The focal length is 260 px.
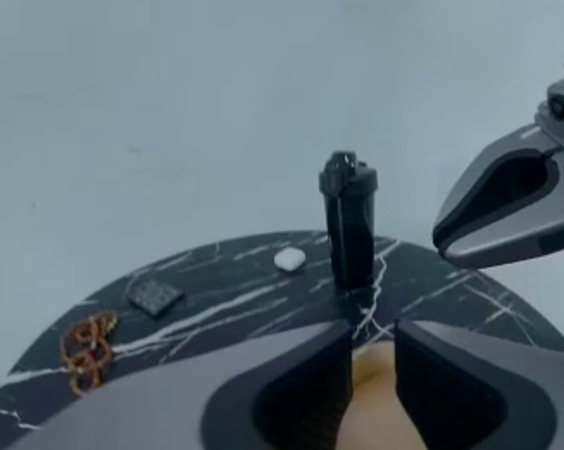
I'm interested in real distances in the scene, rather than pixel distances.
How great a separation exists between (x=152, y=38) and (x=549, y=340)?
0.925 metres

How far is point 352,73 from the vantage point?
24.60 inches

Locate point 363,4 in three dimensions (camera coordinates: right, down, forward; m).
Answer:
(0.176, -0.594, 0.532)

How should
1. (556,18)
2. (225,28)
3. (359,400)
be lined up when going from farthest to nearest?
(225,28), (556,18), (359,400)

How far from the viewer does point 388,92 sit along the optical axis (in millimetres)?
601

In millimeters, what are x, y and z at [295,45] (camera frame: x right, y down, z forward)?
(11, -515, 663)

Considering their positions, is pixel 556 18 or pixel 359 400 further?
pixel 556 18

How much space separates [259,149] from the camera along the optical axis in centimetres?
81.8

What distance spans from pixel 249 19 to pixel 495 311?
3.145ft

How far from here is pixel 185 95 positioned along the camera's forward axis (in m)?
0.641

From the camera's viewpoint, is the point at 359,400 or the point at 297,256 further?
the point at 297,256

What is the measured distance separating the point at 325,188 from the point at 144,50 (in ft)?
1.764

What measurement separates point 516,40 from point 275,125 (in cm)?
74.1

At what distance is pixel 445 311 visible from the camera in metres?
0.315

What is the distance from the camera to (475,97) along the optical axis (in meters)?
0.496

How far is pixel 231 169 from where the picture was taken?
79.8cm

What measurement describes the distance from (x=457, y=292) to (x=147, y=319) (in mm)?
497

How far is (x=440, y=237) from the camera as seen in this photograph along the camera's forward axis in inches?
5.96

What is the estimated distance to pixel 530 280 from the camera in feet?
1.975

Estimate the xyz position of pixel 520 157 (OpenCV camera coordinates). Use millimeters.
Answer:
(153, -43, 119)

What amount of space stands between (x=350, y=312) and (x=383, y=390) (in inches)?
5.49

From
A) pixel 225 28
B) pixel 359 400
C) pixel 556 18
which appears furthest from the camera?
pixel 225 28

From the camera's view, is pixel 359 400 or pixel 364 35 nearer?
pixel 359 400
